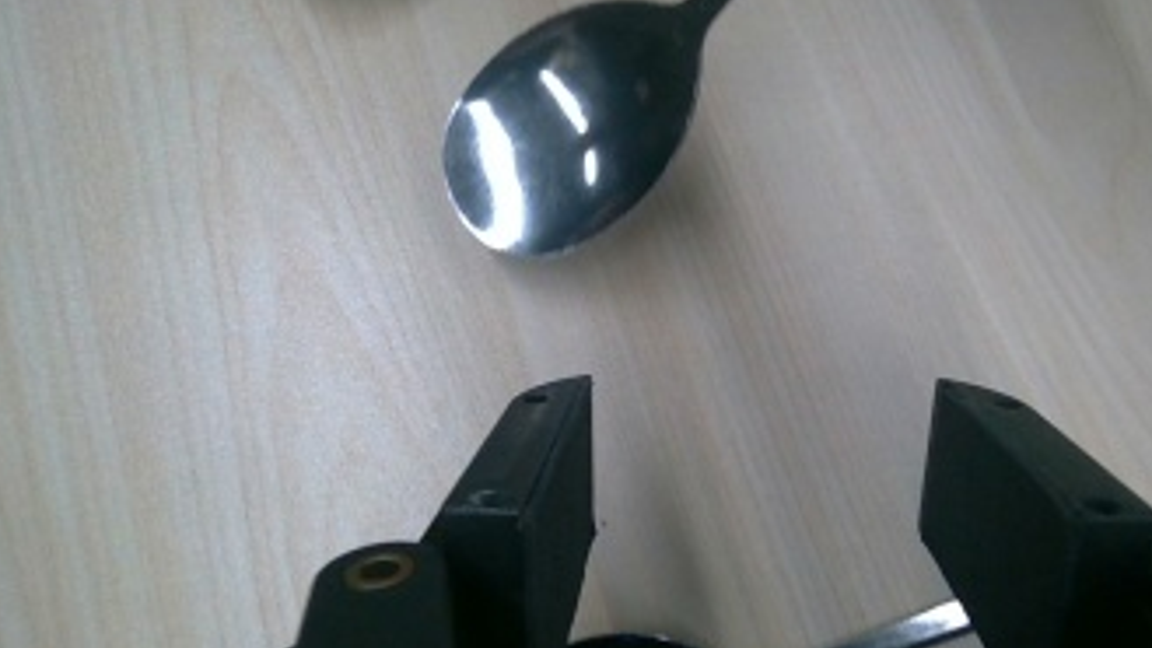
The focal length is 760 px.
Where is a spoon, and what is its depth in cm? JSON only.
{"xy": [568, 117], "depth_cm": 12.8}
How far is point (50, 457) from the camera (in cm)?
13.3
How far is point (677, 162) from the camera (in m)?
0.159
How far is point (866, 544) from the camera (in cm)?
14.7
